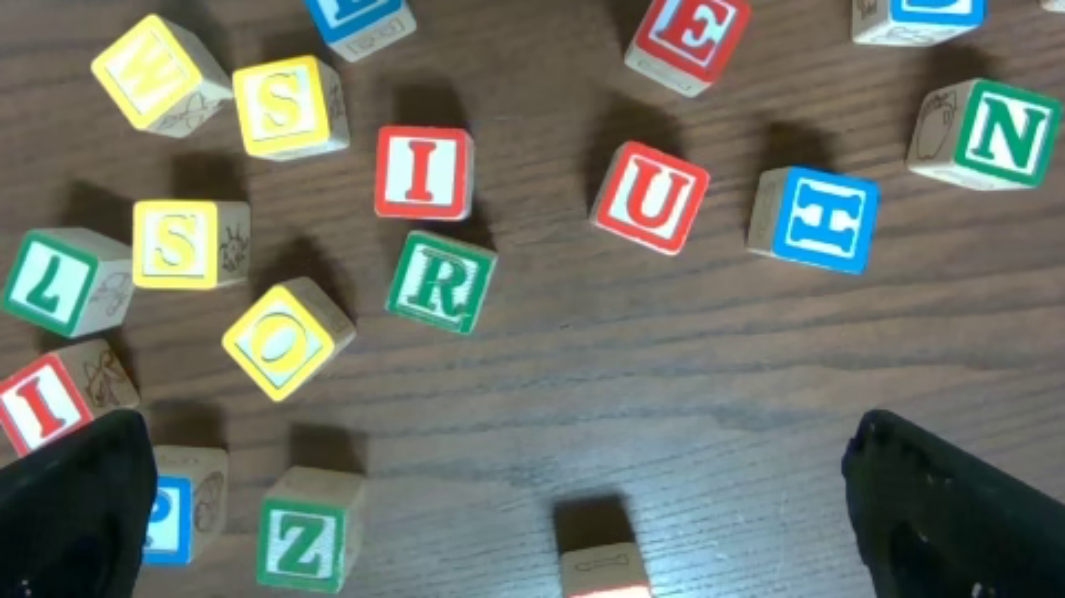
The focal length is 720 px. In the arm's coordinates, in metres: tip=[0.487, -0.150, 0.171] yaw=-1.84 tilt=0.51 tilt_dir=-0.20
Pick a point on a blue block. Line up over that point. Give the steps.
Blue block: at (829, 207)
Where the gripper would land: (509, 315)
Error right in the picture ≈ 0.105 m
Error up in the picture ≈ 0.039 m
Picture right, in the arm's axes = (cos(yaw), sin(yaw)) = (cos(-1.84), sin(-1.84)) = (-0.266, -0.964)
Picture up, in the arm's axes = (-sin(yaw), cos(yaw)) = (0.964, -0.266)
Move = error right × picture right + error up × picture up = 0.105 × (-0.266, -0.964) + 0.039 × (0.964, -0.266) = (0.010, -0.112) m
Goal = tip + move = (0.487, -0.150) + (0.010, -0.112) = (0.497, -0.262) m
Length of the move = √(0.010² + (-0.112)²) = 0.112 m
Already lined up (within 0.02 m)? 0.112 ≥ 0.02, so no
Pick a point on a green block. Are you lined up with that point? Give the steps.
Green block: at (446, 266)
Where the gripper would land: (509, 315)
Error right in the picture ≈ -0.021 m
Error up in the picture ≈ 0.018 m
Picture right, in the arm's axes = (cos(yaw), sin(yaw)) = (cos(-1.84), sin(-1.84)) = (-0.266, -0.964)
Picture up, in the arm's axes = (-sin(yaw), cos(yaw)) = (0.964, -0.266)
Move = error right × picture right + error up × picture up = -0.021 × (-0.266, -0.964) + 0.018 × (0.964, -0.266) = (0.023, 0.015) m
Goal = tip + move = (0.487, -0.150) + (0.023, 0.015) = (0.510, -0.135) m
Length of the move = √(0.023² + 0.015²) = 0.027 m
Lined up (within 0.02 m)? 0.027 ≥ 0.02, so no
